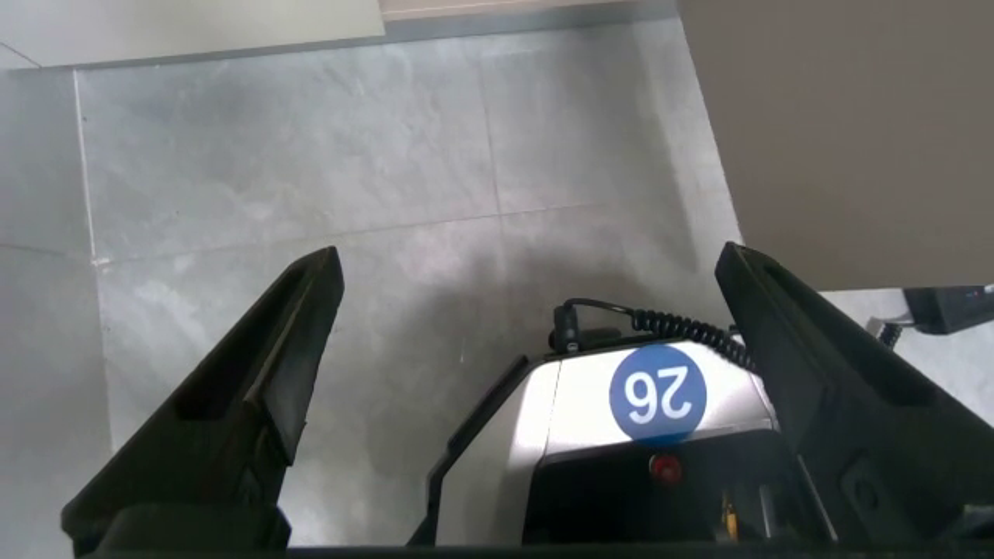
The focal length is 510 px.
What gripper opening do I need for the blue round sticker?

9.4 cm

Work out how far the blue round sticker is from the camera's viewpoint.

47.5 cm

